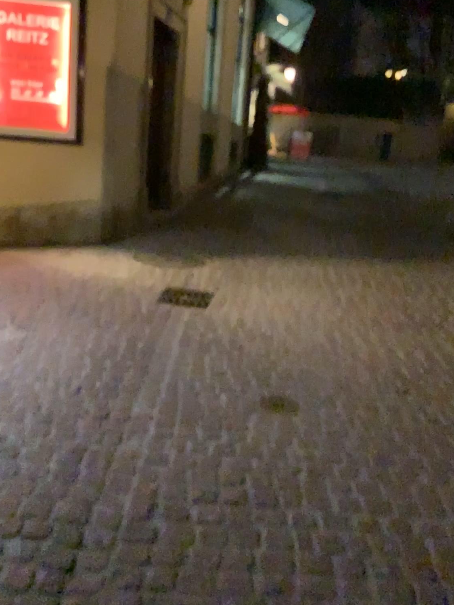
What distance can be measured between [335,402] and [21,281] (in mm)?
2672

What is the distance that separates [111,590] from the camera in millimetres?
1875

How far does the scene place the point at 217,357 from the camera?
3.75m

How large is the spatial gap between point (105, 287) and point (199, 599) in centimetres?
330

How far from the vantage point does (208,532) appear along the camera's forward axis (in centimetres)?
215

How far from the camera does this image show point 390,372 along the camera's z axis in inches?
144

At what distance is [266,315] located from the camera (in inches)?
181

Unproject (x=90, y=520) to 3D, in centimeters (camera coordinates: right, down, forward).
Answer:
(-45, 71, 216)

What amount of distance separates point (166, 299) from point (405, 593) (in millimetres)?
3131

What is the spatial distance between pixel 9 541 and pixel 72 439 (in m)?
0.67

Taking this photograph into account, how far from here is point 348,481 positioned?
2.50 metres

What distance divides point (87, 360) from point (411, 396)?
1698mm

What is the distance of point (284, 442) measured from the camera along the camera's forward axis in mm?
2782

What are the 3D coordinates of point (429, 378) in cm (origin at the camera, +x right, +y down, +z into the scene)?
(111, 42, 360)

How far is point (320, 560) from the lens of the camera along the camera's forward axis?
2050 mm

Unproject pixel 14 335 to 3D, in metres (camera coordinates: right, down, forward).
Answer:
(-1.20, 0.19, 3.71)

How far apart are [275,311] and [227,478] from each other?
2321 millimetres

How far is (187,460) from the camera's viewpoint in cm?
259
